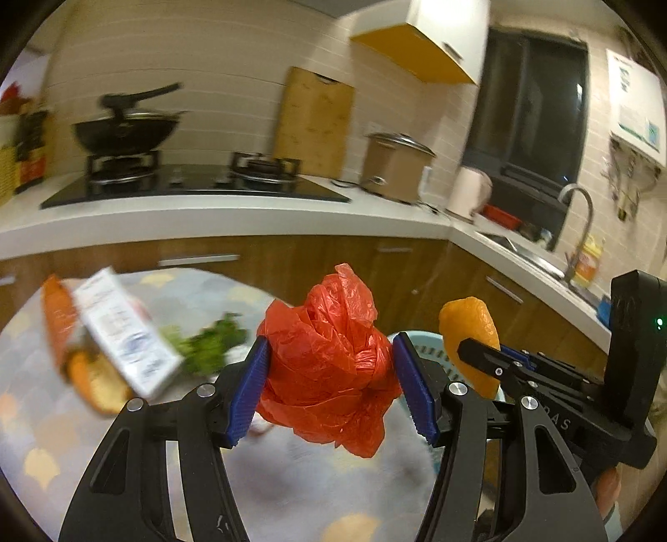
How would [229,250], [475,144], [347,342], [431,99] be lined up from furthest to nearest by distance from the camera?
1. [475,144]
2. [431,99]
3. [229,250]
4. [347,342]

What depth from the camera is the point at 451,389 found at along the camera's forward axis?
0.072 meters

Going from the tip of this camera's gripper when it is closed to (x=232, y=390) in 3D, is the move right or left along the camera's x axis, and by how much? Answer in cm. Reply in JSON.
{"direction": "left", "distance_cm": 3.4}

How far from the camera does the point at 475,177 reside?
36.10 inches

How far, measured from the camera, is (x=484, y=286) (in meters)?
0.708

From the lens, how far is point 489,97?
1.090 metres

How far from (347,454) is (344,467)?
14mm

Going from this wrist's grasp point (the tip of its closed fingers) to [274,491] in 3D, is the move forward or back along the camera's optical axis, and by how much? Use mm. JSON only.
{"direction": "forward", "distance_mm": 22}

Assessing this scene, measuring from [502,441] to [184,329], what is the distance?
1.072ft

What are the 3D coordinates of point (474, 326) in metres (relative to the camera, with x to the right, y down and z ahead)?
(0.107, 0.038, 0.172)

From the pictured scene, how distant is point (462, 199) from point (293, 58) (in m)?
0.923

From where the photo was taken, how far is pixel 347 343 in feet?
0.342

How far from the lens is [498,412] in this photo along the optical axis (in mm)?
65

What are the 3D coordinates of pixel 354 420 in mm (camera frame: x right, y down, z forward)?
(10, 70, 109)

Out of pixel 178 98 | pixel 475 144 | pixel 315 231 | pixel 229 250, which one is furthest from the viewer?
pixel 475 144

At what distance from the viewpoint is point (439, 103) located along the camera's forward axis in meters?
1.031

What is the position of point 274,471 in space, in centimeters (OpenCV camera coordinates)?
(-5.1, 16.9, 17.0)

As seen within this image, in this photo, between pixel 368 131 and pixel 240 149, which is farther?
pixel 368 131

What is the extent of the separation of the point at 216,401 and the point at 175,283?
33.6cm

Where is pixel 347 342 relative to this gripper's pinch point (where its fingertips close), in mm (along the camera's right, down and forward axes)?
(6, -7, -26)

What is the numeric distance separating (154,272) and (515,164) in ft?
5.097

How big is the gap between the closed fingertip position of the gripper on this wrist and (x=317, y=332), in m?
0.030

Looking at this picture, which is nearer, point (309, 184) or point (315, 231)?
point (315, 231)

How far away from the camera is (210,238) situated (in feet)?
1.317

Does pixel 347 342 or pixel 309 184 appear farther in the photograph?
pixel 309 184

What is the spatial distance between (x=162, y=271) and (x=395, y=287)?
2.164 feet

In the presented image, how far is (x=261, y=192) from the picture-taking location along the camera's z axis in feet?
1.608
